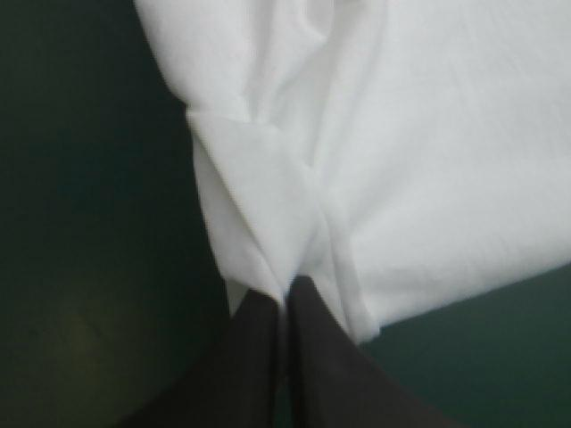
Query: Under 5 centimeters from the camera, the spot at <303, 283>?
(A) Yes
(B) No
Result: B
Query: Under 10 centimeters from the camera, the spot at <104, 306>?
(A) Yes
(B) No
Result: B
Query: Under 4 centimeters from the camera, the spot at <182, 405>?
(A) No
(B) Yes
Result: A
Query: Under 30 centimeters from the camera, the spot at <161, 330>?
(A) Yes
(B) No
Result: A
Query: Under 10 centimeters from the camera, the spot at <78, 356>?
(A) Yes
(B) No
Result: B
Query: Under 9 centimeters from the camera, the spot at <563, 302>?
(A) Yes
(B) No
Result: B
